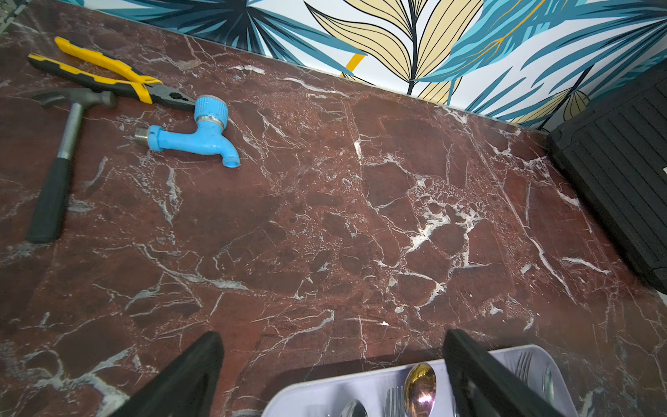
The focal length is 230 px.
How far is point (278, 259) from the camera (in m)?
0.27
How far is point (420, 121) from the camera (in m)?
0.47
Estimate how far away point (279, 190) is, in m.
0.31
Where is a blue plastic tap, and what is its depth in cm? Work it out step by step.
Location: (194, 136)
Edges: (192, 153), (205, 95)
Size in the image = √((205 - 192)² + (153 - 95)²) = 59 px
Physical size ≈ 6.9 cm
Distance from the camera = focal length × physical size / size in the image = 230 × 6.9 / 59 = 26.9 cm
